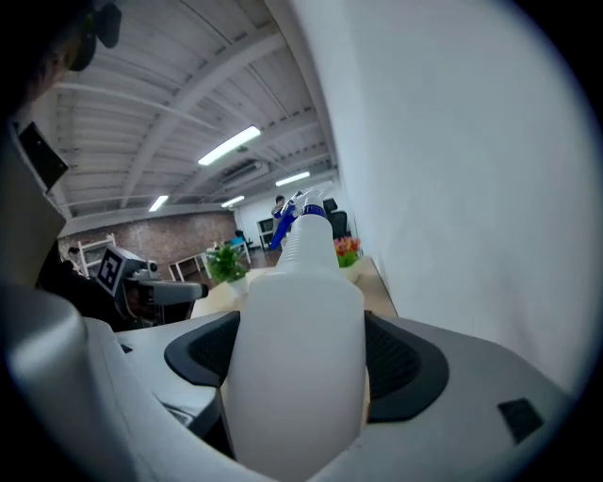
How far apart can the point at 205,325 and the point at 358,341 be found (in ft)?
0.254

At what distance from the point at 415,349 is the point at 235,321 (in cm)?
8.3

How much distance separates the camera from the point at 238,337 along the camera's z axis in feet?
0.213

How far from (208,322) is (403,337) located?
8.9 centimetres

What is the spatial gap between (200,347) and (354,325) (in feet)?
0.244

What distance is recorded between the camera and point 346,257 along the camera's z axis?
0.671 meters

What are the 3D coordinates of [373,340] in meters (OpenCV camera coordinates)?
(0.038, 0.052, 0.060)

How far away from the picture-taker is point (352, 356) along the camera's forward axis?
0.057 meters

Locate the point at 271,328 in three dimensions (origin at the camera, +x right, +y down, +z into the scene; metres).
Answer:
(-0.013, 0.041, 0.060)

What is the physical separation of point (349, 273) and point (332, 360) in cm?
65.7

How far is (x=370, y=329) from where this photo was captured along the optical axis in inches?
2.55

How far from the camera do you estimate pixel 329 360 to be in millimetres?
53

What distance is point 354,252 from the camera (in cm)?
67.8

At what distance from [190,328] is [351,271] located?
0.695 metres

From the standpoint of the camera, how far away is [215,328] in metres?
0.055

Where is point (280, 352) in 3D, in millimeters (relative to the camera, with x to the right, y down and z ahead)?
(-9, 51, 54)

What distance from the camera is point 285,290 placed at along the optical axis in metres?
0.068

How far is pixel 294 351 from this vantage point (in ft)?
0.177
